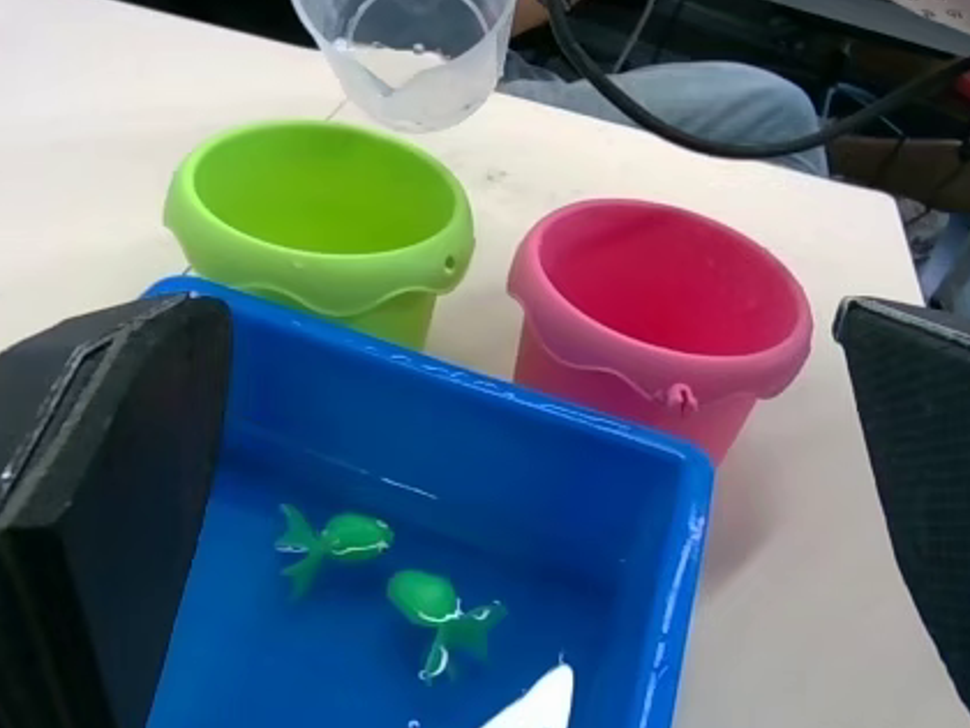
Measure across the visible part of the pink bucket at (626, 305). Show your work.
True span ~ 10.4 cm
Edge pixels: (513, 261), (796, 373)
Span in pixels = sqrt((796 - 513)**2 + (373 - 261)**2) = 304 px
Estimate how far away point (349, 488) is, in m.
0.309
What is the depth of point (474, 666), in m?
0.280
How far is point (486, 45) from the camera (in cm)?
36.3
